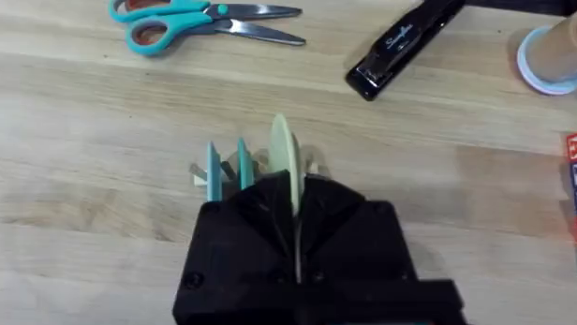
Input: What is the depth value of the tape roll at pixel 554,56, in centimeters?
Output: around 35.2 cm
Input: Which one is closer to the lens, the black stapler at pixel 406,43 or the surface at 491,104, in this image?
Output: the black stapler at pixel 406,43
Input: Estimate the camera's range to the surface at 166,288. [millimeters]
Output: around 340 mm
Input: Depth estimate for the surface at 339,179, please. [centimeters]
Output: around 36.7 cm
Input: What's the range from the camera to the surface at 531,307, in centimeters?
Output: around 34.5 cm
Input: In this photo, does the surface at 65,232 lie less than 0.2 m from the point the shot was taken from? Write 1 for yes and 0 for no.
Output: 0
